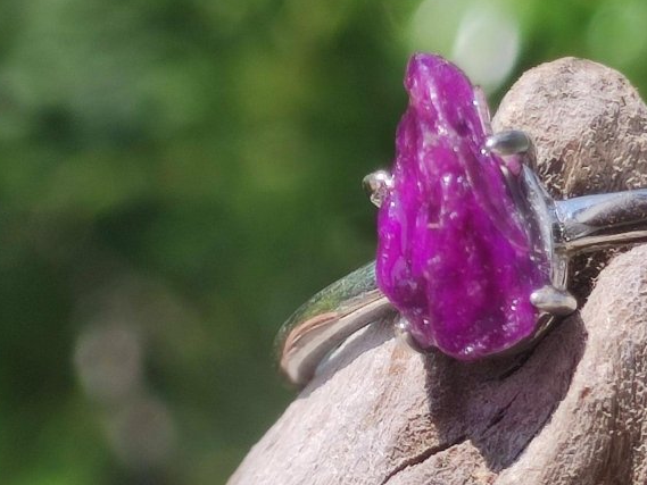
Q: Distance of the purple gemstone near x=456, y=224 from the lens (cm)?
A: I'd say 7.8 centimetres.
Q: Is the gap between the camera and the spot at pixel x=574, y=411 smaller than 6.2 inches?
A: yes
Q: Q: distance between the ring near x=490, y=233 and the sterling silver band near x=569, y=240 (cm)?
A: Best guess: 0.3 centimetres.
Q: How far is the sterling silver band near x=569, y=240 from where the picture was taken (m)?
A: Roughly 0.080 metres.
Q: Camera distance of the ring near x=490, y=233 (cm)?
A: Somewhere near 7.8 centimetres.
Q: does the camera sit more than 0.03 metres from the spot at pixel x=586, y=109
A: yes
